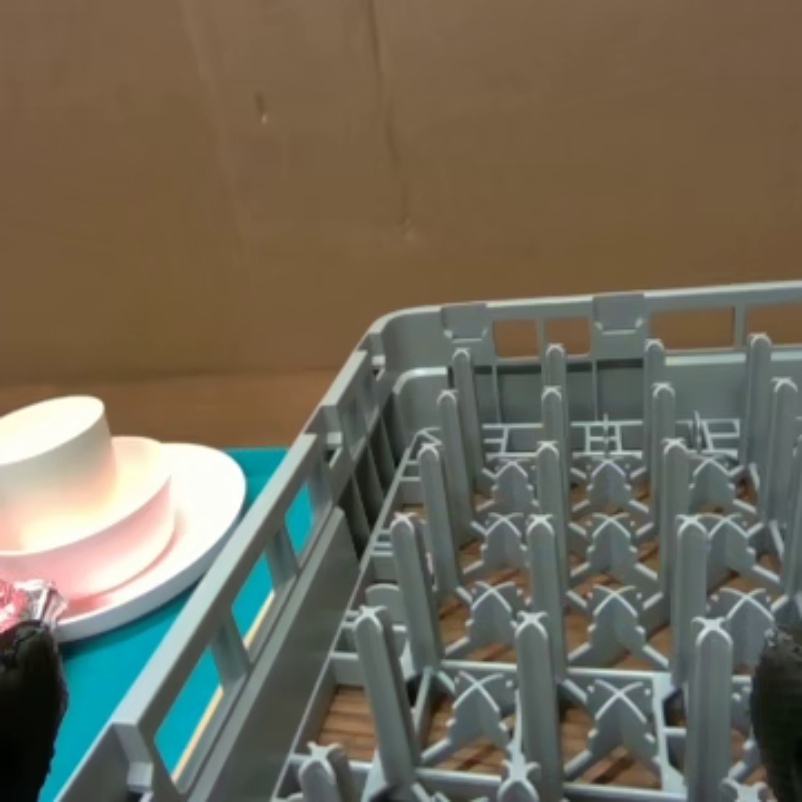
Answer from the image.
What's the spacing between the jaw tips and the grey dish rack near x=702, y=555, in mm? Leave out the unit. 191
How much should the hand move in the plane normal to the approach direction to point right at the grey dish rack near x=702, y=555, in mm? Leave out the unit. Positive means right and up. (104, -84)
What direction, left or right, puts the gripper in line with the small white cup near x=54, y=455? left
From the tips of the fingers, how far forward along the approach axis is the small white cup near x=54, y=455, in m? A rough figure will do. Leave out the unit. 0.26
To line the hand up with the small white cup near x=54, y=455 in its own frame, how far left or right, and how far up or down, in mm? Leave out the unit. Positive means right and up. (-185, -113)
